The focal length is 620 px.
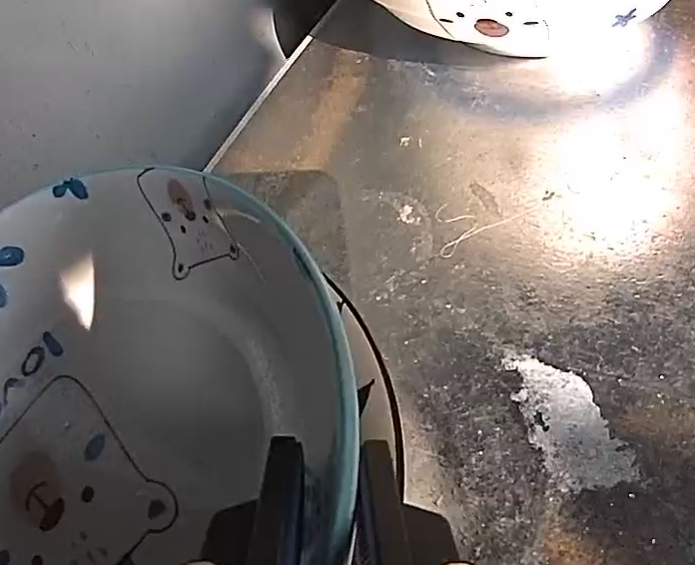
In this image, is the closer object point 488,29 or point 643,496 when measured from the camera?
point 643,496

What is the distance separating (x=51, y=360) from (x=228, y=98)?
229mm

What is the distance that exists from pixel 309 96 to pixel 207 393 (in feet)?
0.606

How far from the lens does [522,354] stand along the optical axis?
0.182 m

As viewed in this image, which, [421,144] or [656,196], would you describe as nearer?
[656,196]

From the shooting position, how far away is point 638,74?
0.239 meters

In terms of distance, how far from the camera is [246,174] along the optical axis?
0.273 metres

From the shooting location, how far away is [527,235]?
0.680ft

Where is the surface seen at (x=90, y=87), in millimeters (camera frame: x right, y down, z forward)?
(-127, -99, 276)

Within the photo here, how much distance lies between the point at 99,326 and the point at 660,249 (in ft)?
0.606

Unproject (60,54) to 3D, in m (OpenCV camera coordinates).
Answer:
(-0.136, -0.111, 0.256)

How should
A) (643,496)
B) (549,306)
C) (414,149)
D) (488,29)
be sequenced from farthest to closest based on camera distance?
(414,149)
(488,29)
(549,306)
(643,496)

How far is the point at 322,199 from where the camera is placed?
0.248 meters

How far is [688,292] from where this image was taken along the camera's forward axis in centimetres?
17.5

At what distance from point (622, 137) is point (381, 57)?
13.1 cm

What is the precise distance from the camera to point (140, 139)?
312mm

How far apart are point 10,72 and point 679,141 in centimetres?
28.6

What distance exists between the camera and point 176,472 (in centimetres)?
15.2

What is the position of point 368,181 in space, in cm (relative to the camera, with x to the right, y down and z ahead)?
(0.9, -4.1, 24.6)

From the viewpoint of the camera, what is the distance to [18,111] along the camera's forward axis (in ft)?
0.804

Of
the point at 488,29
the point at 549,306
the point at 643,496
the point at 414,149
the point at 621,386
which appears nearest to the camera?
the point at 643,496

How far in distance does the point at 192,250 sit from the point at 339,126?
13.1 centimetres

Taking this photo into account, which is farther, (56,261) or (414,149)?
(414,149)
